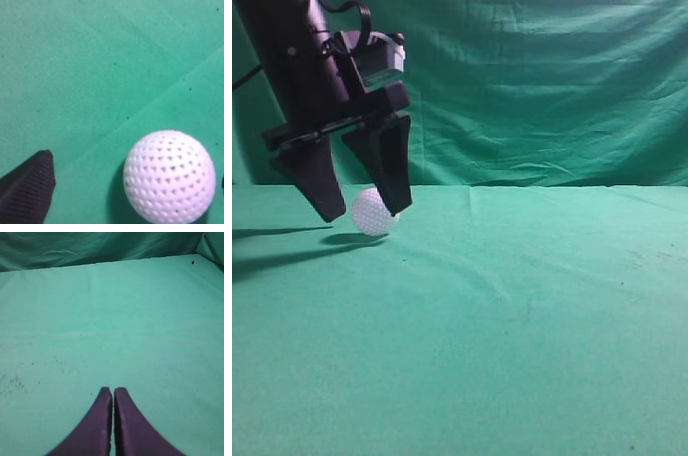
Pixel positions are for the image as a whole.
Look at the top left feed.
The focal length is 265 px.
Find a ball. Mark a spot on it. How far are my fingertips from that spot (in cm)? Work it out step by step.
Where the fingertips would meet: at (141, 171), depth ≈ 12.0 cm
Ball: at (169, 179), depth ≈ 9.8 cm
Ahead = object depth - fingertip depth = 9.8 - 12.0 = -2.2 cm
Right of the fingertips ≈ 1.0 cm
Down from the fingertips ≈ -0.3 cm
Distance = sqrt(ahead^2 + right^2 + down^2) = sqrt((-2.2)^2 + 1.0^2 + (-0.3)^2) = 2.4 cm
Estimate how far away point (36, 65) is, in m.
0.13
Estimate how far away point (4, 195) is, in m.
0.08
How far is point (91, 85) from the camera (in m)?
0.13
